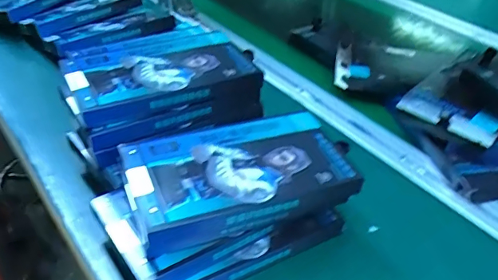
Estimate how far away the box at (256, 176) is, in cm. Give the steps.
Edge pixels: (131, 207), (338, 149)
True size: about 16.3 cm
Size in pixels = sqrt((338 - 131)^2 + (207 - 149)^2) = 215 px
Focal length: about 450 px
Depth = focal length * true size / size in pixels = 450 * 16.3 / 215 = 34.1 cm
